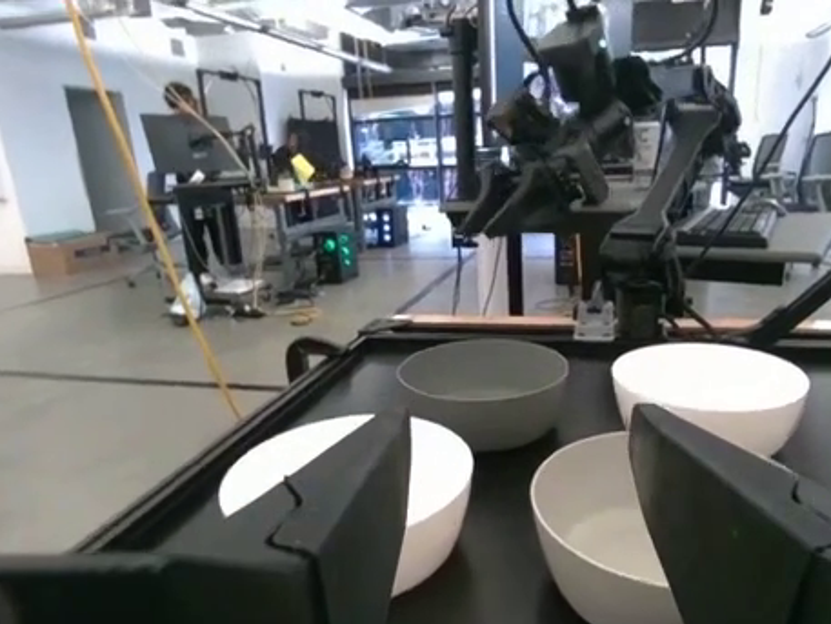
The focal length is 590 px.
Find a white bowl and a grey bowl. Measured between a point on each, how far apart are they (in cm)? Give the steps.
White bowl: pixel (730, 388), depth ≈ 53.5 cm
Grey bowl: pixel (484, 384), depth ≈ 63.7 cm
Offset in the image plane ≈ 22.1 cm
Depth offset = 63.7 - 53.5 = 10.2 cm
Straight-line distance = √(offset in the image plane² + depth offset²) = √(22.1² + 10.2²) = 24.3 cm
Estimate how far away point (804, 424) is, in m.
0.532
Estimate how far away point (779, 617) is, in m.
0.064
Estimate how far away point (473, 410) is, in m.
0.485
